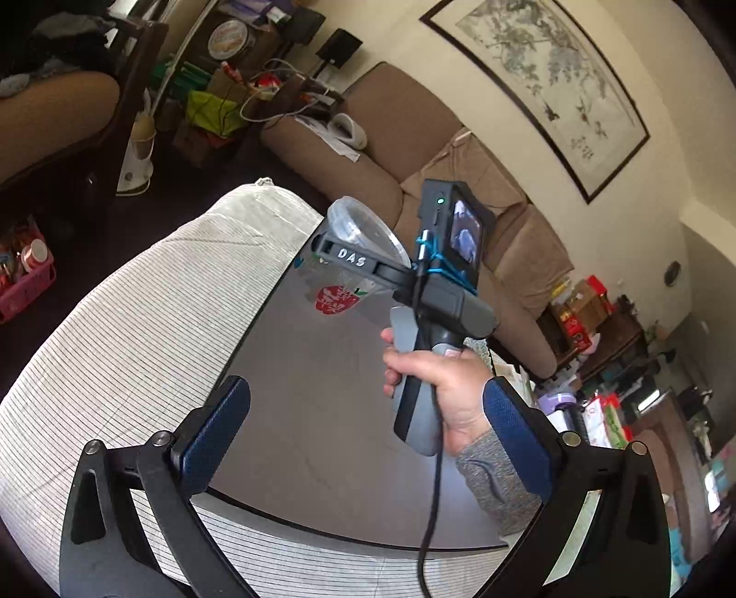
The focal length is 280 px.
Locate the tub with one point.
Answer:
(350, 272)

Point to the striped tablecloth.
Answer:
(120,350)

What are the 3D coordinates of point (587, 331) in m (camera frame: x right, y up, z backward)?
(1.894, -0.294, -1.876)

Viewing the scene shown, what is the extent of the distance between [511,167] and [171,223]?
6.039ft

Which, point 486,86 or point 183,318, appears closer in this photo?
point 183,318

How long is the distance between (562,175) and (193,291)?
6.980ft

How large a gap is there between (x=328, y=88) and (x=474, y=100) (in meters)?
0.934

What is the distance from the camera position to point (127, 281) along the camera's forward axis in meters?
0.203

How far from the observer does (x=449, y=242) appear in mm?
201

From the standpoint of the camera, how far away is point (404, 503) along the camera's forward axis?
0.256 metres

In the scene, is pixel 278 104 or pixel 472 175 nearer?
pixel 278 104

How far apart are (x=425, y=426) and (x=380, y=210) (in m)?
0.893

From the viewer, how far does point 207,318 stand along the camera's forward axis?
25.2cm

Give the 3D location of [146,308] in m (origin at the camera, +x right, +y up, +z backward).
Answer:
(-0.204, -0.011, -0.206)

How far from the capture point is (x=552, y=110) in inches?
49.10

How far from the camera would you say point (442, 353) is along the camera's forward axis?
209 mm

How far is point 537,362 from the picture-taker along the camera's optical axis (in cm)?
131.2

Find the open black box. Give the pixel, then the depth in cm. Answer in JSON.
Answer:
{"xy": [322, 391], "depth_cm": 29.1}

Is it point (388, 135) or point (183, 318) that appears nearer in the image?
point (183, 318)

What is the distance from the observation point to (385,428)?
31.5 cm
